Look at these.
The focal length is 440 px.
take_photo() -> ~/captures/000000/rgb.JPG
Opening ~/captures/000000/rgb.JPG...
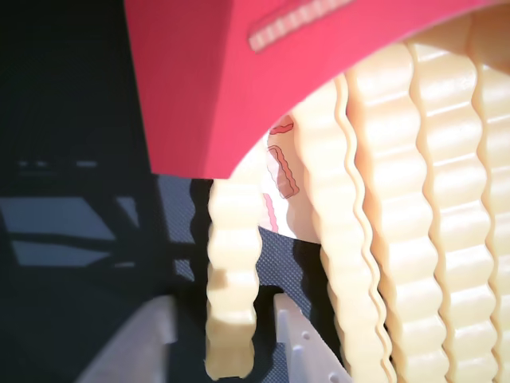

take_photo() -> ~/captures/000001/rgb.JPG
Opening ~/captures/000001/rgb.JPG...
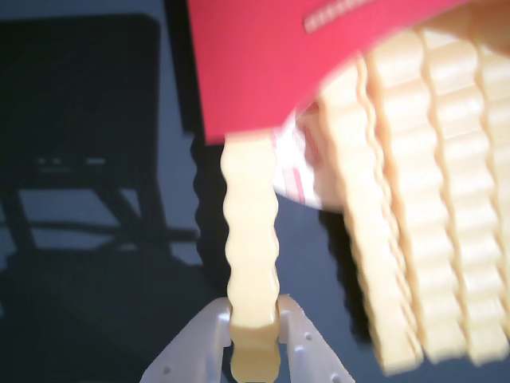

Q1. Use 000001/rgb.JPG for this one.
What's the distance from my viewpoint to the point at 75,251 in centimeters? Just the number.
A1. 13.6

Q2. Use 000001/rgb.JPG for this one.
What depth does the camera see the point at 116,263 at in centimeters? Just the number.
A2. 13.6

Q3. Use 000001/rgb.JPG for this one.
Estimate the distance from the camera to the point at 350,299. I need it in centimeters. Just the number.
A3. 14.3

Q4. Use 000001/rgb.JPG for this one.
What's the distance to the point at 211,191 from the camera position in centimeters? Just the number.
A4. 13.0

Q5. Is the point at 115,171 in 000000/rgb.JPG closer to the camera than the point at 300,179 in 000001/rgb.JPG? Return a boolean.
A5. True

